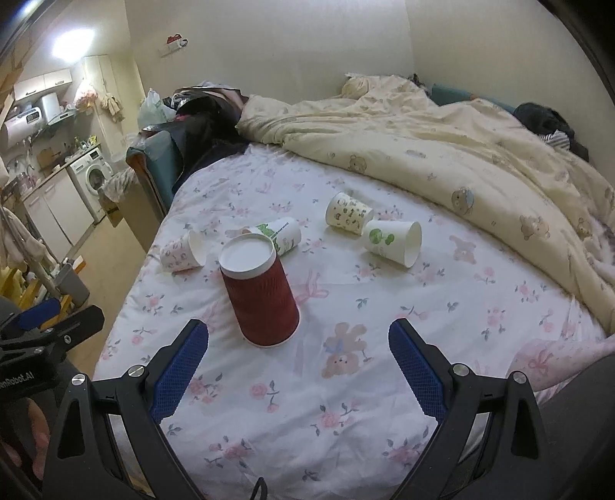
The point at column 213, row 181 lies at roughly 682 millimeters from the camera.
The point at column 129, row 358 sits 258 millimeters from the camera.
Of the two, the point at column 192, row 216 and the point at column 172, row 194, the one nearest the camera is the point at column 192, row 216.
In this image, the depth of the point at column 141, row 190 is roughly 773 millimeters.
